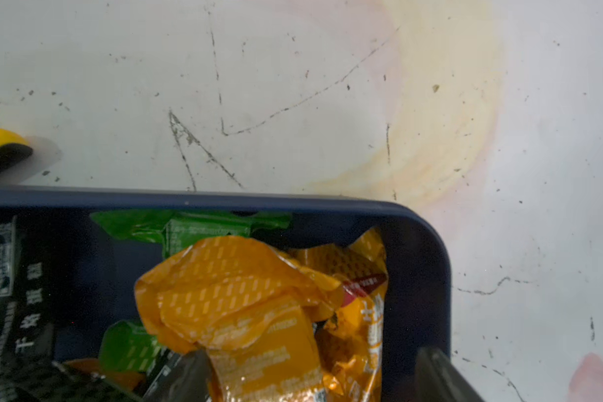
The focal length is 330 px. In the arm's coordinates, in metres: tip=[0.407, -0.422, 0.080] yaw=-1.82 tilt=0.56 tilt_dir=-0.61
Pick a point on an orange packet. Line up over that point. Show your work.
Orange packet: pixel (350, 333)
Spot straight below the gripper: (305, 351)
Offset right in the picture ≈ 0.023 m
Offset up in the picture ≈ -0.005 m (as if seen from straight overhead; perspective puts the point's pixel above the landing spot)
Picture right, in the arm's axes = (cos(yaw), sin(yaw)) = (cos(-1.82), sin(-1.82)) = (-0.247, -0.969)
Picture up, in the arm's axes = (-sin(yaw), cos(yaw)) = (0.969, -0.247)
Move = offset right * picture right + offset up * picture up = 0.023 * (-0.247, -0.969) + (-0.005) * (0.969, -0.247) = (-0.011, -0.021) m
Target = tip + move = (0.407, -0.422) + (-0.011, -0.021) = (0.396, -0.443) m
Length of the move = sqrt((-0.011)^2 + (-0.021)^2) = 0.024 m
Lined up before moving (within 0.02 m)? 0.024 >= 0.02, so no
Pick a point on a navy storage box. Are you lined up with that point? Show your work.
Navy storage box: pixel (422, 282)
Spot straight below the gripper: (305, 351)
Offset right in the picture ≈ 0.045 m
Offset up in the picture ≈ 0.017 m
Picture right, in the arm's axes = (cos(yaw), sin(yaw)) = (cos(-1.82), sin(-1.82)) = (-0.247, -0.969)
Picture up, in the arm's axes = (-sin(yaw), cos(yaw)) = (0.969, -0.247)
Move = offset right * picture right + offset up * picture up = 0.045 * (-0.247, -0.969) + 0.017 * (0.969, -0.247) = (0.005, -0.048) m
Target = tip + move = (0.407, -0.422) + (0.005, -0.048) = (0.412, -0.470) m
Length of the move = sqrt(0.005^2 + (-0.048)^2) = 0.048 m
Lined up (within 0.02 m)? 0.048 >= 0.02, so no
